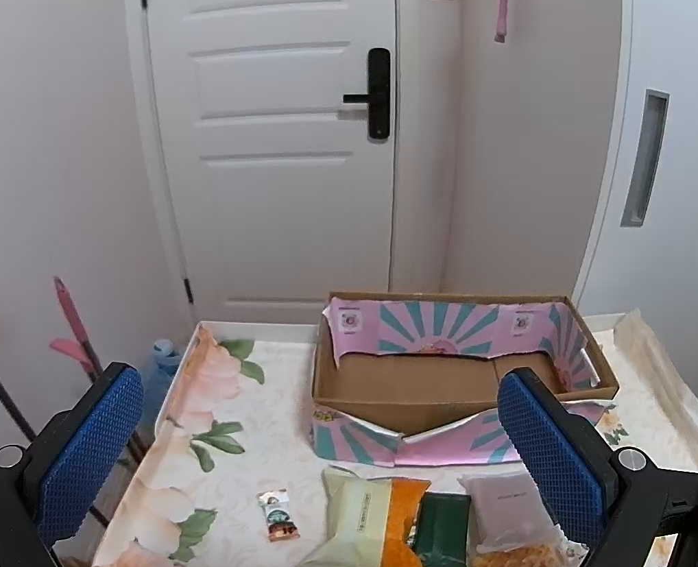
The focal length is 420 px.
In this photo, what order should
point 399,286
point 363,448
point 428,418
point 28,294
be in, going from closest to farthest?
1. point 428,418
2. point 363,448
3. point 28,294
4. point 399,286

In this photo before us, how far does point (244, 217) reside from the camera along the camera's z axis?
1.365 metres

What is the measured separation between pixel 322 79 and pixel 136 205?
69.6 cm

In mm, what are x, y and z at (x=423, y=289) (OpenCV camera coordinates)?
(273, 24, 1538)

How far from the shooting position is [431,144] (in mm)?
1230

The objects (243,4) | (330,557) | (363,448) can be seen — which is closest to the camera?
(330,557)

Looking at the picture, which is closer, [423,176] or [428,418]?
[428,418]

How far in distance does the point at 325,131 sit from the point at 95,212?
708 millimetres

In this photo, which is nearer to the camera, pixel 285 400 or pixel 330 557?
pixel 330 557

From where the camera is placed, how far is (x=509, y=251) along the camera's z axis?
84.9 cm

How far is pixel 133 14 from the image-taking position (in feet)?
3.123

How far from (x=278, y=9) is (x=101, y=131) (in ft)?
1.991

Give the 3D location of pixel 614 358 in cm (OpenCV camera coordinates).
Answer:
(39.7, 11.9, 53.8)

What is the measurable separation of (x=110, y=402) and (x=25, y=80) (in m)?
0.937

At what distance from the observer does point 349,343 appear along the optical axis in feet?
1.789

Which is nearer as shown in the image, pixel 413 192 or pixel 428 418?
pixel 428 418

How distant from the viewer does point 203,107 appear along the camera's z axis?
1.155 meters

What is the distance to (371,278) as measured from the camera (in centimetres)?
150.3

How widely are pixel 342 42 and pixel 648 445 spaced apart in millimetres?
1172

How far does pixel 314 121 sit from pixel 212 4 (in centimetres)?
47.8

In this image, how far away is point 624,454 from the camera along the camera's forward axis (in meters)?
0.069

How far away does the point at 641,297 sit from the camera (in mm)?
593

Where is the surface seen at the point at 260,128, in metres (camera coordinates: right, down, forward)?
(-0.266, -0.467, 1.198)
